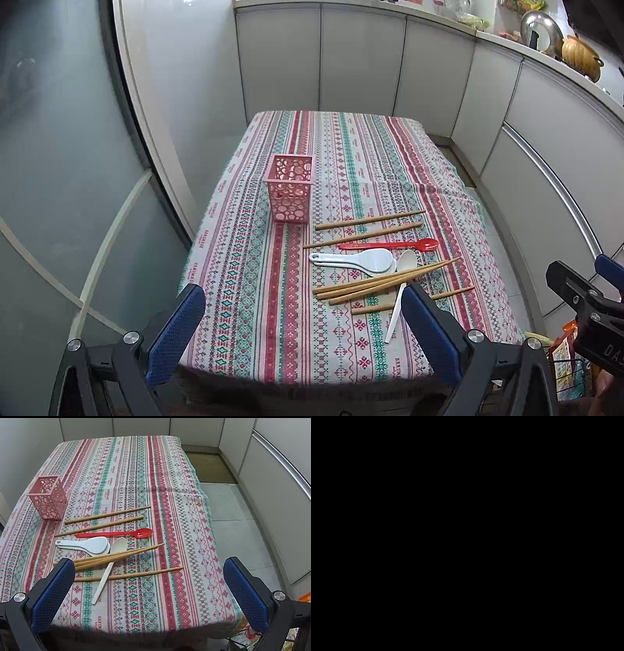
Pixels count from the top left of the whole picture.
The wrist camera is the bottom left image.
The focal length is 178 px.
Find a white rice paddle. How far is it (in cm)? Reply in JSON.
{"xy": [84, 545], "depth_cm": 39.7}
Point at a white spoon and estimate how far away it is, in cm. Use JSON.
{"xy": [107, 569], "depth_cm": 35.2}
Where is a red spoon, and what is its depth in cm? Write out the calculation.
Location: (115, 534)
Edges: (79, 538), (152, 533)
Span in pixels = sqrt((152 - 79)^2 + (538 - 533)^2) = 73 px
Physical span ≈ 18.3 cm
Depth = focal length * physical span / span in pixels = 178 * 18.3 / 73 = 44.6 cm
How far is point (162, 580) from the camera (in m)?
0.352
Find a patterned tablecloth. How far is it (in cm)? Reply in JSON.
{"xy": [138, 594], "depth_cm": 33.0}
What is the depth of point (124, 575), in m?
0.351
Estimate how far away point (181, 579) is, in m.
0.354
